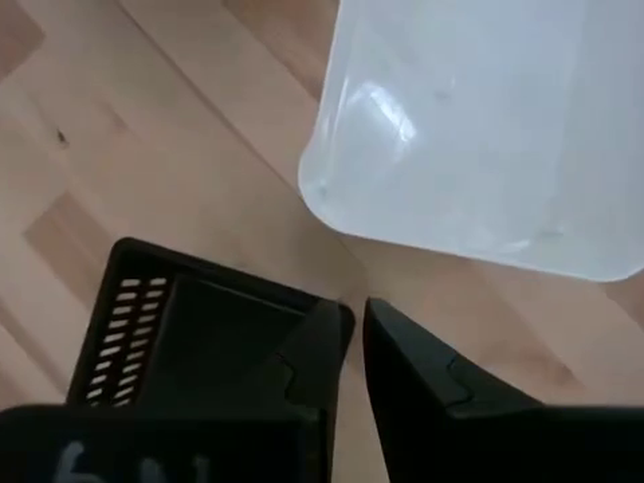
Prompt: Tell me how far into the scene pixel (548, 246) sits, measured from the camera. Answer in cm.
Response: 24.3 cm

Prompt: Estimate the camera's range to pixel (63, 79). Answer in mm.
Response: 243 mm

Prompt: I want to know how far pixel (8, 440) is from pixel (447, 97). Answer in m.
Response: 0.249 m

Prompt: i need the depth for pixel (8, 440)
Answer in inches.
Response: 1.4 in

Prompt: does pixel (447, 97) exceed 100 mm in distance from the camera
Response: yes

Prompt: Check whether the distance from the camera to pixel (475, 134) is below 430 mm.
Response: yes

